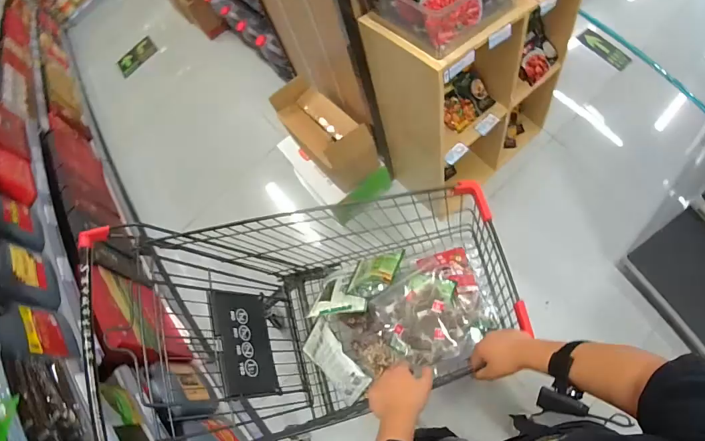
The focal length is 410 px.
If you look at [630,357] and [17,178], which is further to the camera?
[17,178]

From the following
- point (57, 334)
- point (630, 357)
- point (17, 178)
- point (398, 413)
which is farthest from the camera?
point (17, 178)

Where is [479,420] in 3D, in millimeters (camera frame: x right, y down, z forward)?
(439, 696, 1273)

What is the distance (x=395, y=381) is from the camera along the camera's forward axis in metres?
0.585

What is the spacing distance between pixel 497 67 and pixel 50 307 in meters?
1.406

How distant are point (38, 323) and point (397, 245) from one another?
3.067 feet

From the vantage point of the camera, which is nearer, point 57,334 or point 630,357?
point 630,357

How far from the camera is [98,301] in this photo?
104.9cm

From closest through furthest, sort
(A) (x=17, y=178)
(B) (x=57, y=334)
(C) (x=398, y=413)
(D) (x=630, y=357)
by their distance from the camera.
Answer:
(D) (x=630, y=357), (C) (x=398, y=413), (B) (x=57, y=334), (A) (x=17, y=178)

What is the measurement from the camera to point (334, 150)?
49.74 inches

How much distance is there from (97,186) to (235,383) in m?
1.260

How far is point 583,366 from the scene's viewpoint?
412mm

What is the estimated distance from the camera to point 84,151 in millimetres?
1694

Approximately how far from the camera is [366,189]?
1434 millimetres

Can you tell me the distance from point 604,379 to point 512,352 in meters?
0.163

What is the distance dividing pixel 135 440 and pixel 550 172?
5.312ft

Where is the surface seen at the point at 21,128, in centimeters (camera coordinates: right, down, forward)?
(-144.0, -42.3, 132.3)

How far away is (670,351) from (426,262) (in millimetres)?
1095

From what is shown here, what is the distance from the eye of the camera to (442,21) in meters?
0.700

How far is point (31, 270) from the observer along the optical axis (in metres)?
0.875

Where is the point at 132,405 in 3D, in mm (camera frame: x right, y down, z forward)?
(-592, 472, 896)

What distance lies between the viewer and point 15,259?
839 millimetres
